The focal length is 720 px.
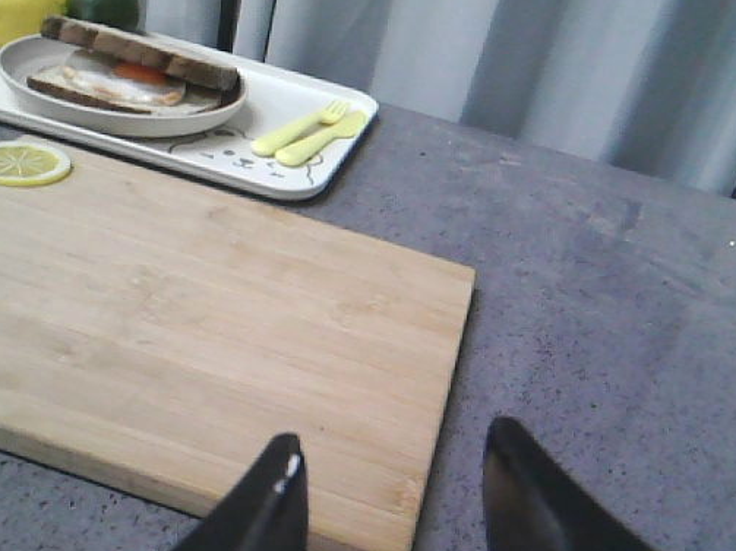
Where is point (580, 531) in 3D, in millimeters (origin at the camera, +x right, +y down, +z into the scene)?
(23, 28, 79)

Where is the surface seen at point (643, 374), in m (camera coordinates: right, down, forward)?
(0.170, 0.062, 0.443)

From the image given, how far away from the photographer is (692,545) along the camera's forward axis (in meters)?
0.33

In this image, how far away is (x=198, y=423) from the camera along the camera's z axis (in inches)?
12.41

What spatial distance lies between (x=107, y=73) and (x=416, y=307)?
34.9 cm

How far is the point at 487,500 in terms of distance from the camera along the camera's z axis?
109 mm

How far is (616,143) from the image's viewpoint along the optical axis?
772mm

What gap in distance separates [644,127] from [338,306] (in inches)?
20.07

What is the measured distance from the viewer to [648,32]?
70.7cm

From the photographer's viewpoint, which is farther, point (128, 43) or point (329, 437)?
point (128, 43)

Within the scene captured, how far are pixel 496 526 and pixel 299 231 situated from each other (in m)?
0.38

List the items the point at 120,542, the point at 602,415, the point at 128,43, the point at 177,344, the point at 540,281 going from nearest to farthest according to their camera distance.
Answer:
the point at 120,542, the point at 177,344, the point at 602,415, the point at 540,281, the point at 128,43

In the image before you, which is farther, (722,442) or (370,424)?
(722,442)

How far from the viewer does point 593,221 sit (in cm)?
63.3

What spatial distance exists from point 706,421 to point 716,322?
0.13m

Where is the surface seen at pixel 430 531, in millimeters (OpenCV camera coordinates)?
(27, 110, 308)

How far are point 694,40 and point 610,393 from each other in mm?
474

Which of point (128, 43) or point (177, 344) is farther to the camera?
point (128, 43)

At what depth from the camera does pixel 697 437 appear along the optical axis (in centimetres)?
39.9

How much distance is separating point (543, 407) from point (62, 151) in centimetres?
35.9

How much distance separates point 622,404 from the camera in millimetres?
412

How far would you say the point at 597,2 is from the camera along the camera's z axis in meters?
0.73

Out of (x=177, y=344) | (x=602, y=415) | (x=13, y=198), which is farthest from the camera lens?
(x=13, y=198)
